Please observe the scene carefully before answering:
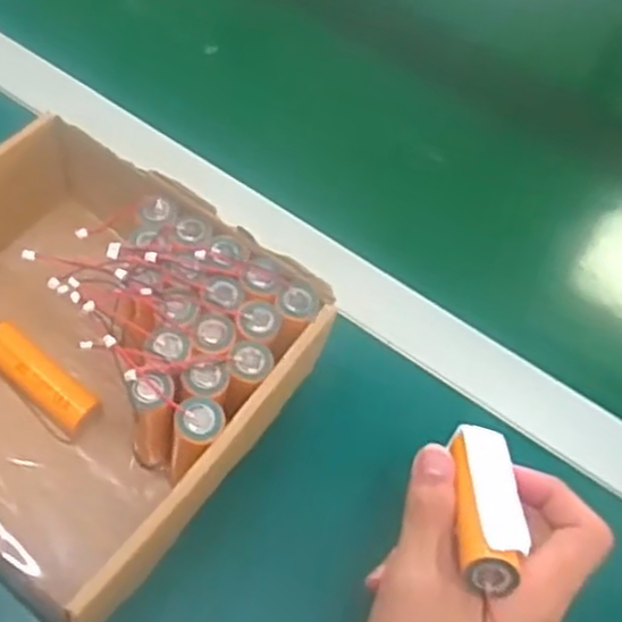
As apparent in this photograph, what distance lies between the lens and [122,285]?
36.7 centimetres

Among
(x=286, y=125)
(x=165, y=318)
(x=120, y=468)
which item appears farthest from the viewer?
(x=286, y=125)

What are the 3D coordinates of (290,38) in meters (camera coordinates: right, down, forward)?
(-0.032, -0.401, 1.137)

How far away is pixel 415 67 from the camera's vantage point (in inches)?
40.97

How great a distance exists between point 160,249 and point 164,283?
2.0 cm

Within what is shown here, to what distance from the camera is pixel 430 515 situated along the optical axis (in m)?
0.338

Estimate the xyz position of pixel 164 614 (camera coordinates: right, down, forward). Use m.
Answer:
(-0.069, 0.139, 0.369)

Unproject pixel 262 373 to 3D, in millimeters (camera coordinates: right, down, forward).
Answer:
(-23, 28, 360)

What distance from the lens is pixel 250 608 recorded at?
0.375 meters

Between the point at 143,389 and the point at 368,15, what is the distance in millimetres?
840

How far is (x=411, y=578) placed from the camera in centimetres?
32.6

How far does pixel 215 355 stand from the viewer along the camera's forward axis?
0.361 metres

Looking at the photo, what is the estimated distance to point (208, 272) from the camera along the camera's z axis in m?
0.382

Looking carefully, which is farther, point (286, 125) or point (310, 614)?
point (286, 125)

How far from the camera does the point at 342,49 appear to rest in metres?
1.097

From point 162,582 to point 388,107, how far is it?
83.6cm

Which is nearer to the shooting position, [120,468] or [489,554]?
[489,554]

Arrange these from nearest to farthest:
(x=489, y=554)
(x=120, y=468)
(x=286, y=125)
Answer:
(x=489, y=554) < (x=120, y=468) < (x=286, y=125)

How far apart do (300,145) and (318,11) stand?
0.659 ft

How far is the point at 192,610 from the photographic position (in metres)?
0.371

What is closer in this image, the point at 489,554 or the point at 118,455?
the point at 489,554

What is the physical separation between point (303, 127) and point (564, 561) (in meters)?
0.941
